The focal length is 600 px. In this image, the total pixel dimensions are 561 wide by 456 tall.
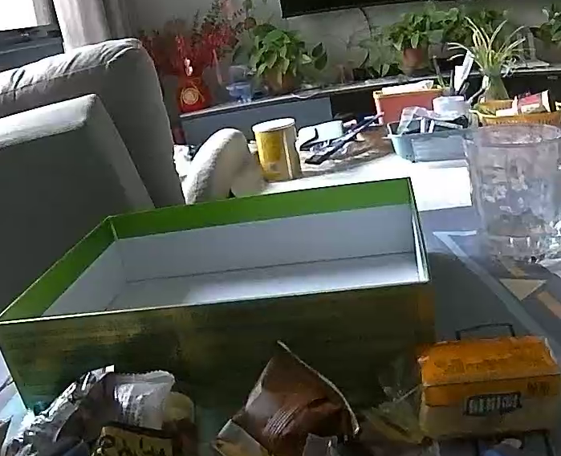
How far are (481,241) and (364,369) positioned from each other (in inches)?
8.06

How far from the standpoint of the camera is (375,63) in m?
2.67

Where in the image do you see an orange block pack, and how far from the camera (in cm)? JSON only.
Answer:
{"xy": [489, 384], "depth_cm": 25.9}

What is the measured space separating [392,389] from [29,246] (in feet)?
2.41

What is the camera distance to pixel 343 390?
32.4 centimetres

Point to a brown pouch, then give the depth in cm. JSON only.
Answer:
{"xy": [294, 403], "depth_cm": 27.6}

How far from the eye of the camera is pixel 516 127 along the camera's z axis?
481 mm

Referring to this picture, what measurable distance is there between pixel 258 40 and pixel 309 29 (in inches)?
10.91

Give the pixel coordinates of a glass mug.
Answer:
[518,194]

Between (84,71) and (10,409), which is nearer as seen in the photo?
(10,409)

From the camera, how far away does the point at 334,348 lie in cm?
31.6

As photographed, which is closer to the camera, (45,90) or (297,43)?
(45,90)

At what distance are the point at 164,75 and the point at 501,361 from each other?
8.684 ft

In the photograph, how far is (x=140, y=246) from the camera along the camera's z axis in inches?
21.25

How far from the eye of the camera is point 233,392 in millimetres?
335

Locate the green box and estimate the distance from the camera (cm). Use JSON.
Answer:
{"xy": [217, 331], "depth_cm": 32.3}

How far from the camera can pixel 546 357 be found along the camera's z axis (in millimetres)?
267

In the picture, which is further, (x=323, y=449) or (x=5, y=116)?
(x=5, y=116)

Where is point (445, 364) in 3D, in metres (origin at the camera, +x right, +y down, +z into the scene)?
(0.080, 0.064, 0.273)

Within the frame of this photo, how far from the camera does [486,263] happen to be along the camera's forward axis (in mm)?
463

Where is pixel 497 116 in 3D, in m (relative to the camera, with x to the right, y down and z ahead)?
(0.445, -0.240, 1.164)
